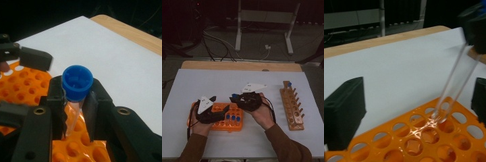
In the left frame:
Which is nearer to the camera, would you say: the surface at (x=74, y=146) or the surface at (x=66, y=48)?
[A] the surface at (x=74, y=146)
[B] the surface at (x=66, y=48)
=> [A]
What is the distance between the surface at (x=139, y=24) and the surface at (x=74, y=146), measured point to point?
[A] 230.6 cm
[B] 148.0 cm
[C] 94.9 cm
=> [B]
depth from camera for the surface at (x=116, y=83)
[A] 15.3 cm
[B] 22.0 cm
[C] 31.9 cm
[D] 10.6 cm
=> [C]
Which sits further from the lens, the surface at (x=41, y=72) or the surface at (x=107, y=38)?
[A] the surface at (x=41, y=72)
[B] the surface at (x=107, y=38)
=> [B]
The surface at (x=139, y=24) is it farther from camera than the surface at (x=33, y=99)?
[A] Yes
[B] No
=> [A]
Estimate the distance that separates the surface at (x=33, y=99) and the surface at (x=116, y=83).
[A] 8.7 cm
[B] 35.8 cm
[C] 72.5 cm
[D] 17.7 cm
=> [D]
How far is the surface at (x=41, y=72) to the surface at (x=107, y=38)?
[A] 24.5 cm
[B] 37.3 cm
=> [A]
